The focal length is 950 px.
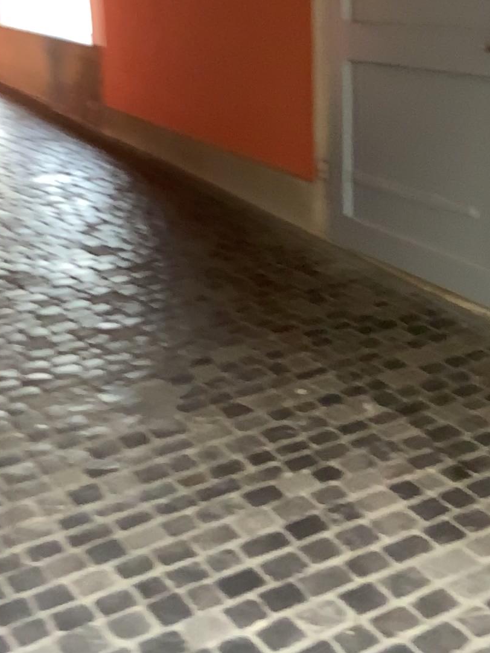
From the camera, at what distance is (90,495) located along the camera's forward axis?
8.45 feet

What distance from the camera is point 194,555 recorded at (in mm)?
2340

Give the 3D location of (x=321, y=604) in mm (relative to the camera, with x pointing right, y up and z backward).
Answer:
(169, -607, -2166)

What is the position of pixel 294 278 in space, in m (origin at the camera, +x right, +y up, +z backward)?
(0.21, 0.20, -4.02)

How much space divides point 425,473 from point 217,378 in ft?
2.78

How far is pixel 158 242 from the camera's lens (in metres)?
4.47

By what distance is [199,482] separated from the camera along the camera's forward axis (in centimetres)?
263

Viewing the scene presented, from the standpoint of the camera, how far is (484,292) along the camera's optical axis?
3.55 meters

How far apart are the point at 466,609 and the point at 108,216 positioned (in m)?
3.20

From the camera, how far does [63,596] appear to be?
2215 millimetres

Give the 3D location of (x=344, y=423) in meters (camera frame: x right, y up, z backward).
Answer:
(0.30, -0.29, -2.90)

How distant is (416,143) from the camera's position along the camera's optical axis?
3.71 meters

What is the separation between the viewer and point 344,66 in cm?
404

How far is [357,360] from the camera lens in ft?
10.8
